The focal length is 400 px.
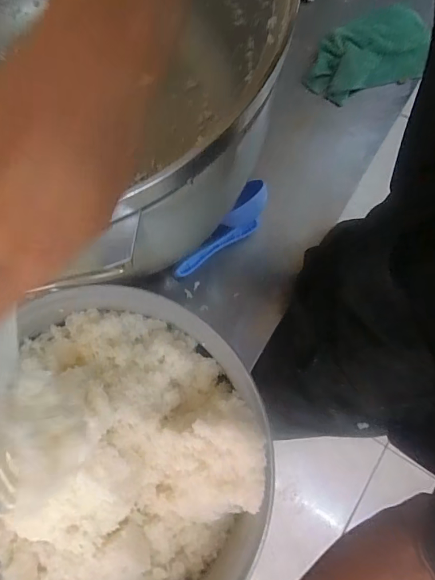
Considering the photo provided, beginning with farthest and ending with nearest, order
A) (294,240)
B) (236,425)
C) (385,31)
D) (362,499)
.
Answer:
(362,499)
(385,31)
(294,240)
(236,425)

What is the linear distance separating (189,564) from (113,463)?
146 millimetres

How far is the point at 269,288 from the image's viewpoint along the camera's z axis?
710 mm

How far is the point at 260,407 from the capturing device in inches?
16.15

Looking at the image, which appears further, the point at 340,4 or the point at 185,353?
the point at 340,4

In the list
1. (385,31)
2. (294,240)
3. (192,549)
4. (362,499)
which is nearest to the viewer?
(192,549)

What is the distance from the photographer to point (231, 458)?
1.274 feet

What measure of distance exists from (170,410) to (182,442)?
4.9 cm

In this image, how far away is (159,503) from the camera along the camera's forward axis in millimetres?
429

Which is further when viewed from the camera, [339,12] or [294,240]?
[339,12]

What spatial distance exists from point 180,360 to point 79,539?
0.622ft

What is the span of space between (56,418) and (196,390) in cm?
21.1

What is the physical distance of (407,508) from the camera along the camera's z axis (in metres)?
0.426

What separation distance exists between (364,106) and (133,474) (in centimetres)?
75.1

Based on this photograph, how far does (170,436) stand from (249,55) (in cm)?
41.0

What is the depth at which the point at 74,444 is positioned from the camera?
0.272 metres

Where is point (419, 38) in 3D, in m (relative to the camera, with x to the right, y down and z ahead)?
(0.397, -0.495, 0.784)

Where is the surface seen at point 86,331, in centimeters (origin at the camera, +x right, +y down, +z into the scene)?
(-14.8, 4.6, 44.8)

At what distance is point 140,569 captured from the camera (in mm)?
404

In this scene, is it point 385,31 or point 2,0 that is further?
point 385,31

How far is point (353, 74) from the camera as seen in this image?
0.766 metres

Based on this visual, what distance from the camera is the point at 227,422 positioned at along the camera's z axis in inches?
15.23

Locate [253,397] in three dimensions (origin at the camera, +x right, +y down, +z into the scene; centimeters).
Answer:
(3.6, 10.8, 41.3)
